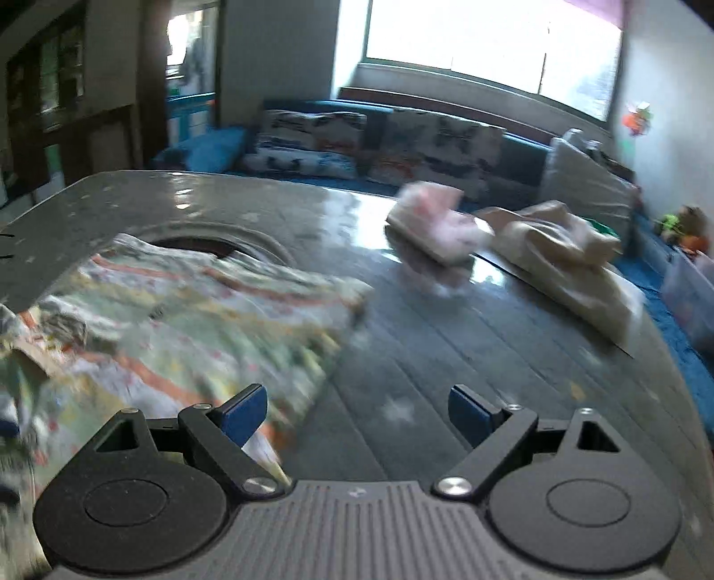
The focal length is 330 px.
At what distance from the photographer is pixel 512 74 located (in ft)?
6.153

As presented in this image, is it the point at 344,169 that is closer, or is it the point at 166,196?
the point at 166,196

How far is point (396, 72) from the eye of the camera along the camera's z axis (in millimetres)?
1975

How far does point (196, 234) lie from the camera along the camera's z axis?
0.383 metres

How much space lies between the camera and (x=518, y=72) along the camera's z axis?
185.1 cm

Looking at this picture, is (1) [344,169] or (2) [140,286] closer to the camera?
(2) [140,286]

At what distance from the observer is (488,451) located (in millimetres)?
68

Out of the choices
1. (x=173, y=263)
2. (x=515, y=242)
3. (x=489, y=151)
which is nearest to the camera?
(x=173, y=263)

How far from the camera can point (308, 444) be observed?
0.628ft

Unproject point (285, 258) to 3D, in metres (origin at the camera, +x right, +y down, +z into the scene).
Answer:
(-0.076, -0.056, 0.356)

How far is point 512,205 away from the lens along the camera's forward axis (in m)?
1.603

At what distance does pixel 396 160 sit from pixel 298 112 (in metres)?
0.627

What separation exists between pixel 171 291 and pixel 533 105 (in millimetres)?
2642

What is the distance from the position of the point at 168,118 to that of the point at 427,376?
317.5cm

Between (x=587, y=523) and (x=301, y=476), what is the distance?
0.165 meters

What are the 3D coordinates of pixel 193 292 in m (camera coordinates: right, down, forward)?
(-0.155, -0.017, 0.291)

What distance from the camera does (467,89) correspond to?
1934mm

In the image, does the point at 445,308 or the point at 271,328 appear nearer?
the point at 271,328

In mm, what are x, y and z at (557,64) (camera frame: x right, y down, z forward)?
(1577, -1914, 1701)

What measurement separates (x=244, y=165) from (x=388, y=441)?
1713 millimetres

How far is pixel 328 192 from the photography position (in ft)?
1.717

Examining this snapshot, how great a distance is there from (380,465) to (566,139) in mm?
2083

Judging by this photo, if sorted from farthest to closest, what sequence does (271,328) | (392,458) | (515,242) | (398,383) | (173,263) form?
(515,242), (173,263), (271,328), (398,383), (392,458)
